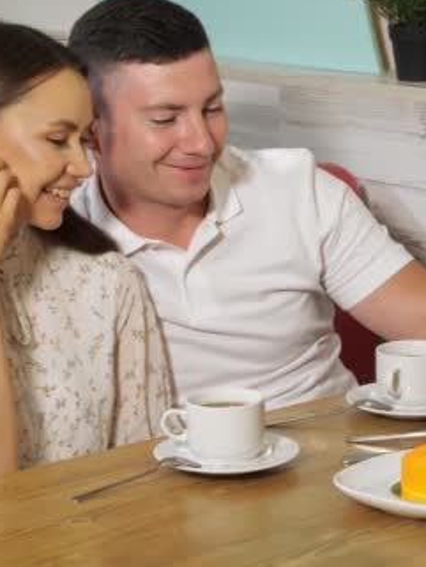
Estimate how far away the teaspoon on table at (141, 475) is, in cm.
261.1
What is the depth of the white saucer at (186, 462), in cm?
263.2
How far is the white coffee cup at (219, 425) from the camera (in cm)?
261.5
